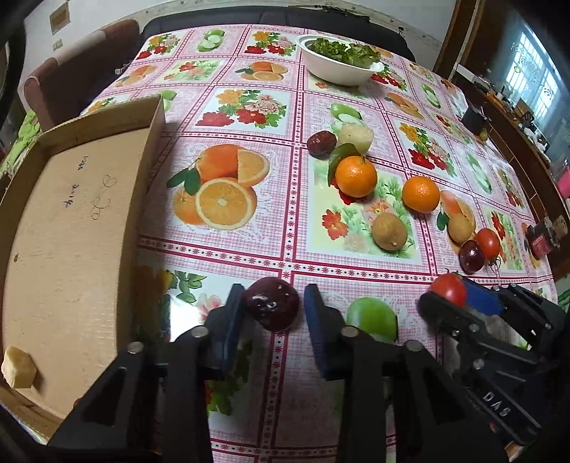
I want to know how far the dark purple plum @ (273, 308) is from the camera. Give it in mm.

107 millimetres

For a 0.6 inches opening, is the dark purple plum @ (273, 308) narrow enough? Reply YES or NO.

NO

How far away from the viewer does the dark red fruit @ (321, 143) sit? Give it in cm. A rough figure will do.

18 centimetres

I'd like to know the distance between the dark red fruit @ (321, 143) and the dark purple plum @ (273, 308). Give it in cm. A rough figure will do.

15 centimetres

